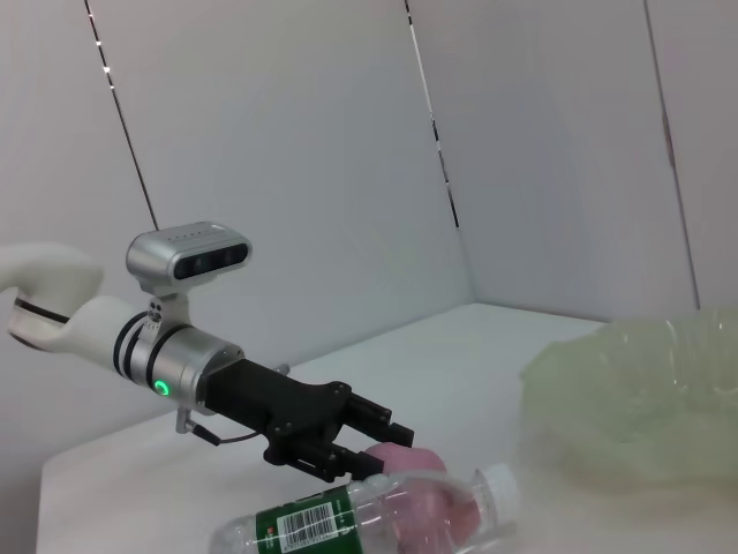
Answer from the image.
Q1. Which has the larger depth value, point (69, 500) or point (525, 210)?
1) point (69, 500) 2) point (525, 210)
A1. 2)

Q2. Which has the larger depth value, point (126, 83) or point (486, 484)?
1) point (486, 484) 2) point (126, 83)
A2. 2)

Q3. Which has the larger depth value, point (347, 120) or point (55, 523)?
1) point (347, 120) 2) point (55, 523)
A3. 1)

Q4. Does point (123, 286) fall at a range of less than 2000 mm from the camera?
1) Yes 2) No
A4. 1)

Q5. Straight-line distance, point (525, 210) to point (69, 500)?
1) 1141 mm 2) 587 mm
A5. 2)

